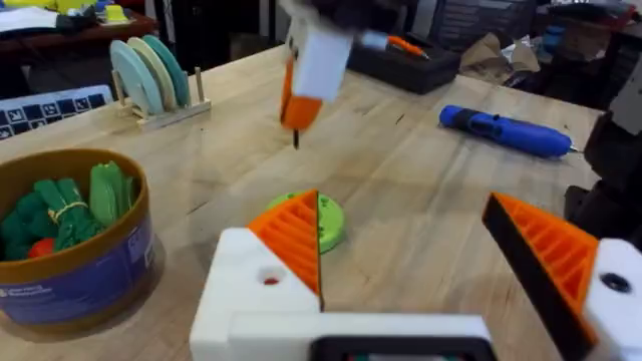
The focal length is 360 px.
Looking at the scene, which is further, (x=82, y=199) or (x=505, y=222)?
(x=82, y=199)

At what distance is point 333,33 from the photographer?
246mm

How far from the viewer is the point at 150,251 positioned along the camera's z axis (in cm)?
31.6

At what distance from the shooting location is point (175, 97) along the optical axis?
571mm

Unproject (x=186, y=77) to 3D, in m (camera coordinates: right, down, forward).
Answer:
(-0.207, -0.167, 0.572)

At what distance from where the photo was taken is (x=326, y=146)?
56.8 cm

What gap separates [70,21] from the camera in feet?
3.997

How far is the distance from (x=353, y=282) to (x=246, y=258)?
0.259 meters

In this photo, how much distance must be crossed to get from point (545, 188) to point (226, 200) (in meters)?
0.447

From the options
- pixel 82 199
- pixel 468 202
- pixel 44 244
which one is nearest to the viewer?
pixel 44 244

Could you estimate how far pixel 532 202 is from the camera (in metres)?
0.495

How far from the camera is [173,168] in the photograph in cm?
48.5

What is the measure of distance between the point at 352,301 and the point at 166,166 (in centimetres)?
30.8

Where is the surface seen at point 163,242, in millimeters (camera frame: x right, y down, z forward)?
(-161, 60, 378)

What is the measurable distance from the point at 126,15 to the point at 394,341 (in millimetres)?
1734

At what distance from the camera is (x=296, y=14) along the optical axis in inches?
10.03

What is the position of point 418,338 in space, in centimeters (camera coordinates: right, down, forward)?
(2.3, 3.5, 8.2)

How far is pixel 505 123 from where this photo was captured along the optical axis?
23.74 inches

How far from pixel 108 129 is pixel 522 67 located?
1429 millimetres

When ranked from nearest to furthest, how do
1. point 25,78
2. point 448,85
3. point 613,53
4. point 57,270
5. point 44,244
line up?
point 57,270 → point 44,244 → point 448,85 → point 25,78 → point 613,53

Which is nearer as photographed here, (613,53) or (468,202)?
(468,202)

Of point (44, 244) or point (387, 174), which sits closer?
point (44, 244)

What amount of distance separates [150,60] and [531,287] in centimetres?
55.9
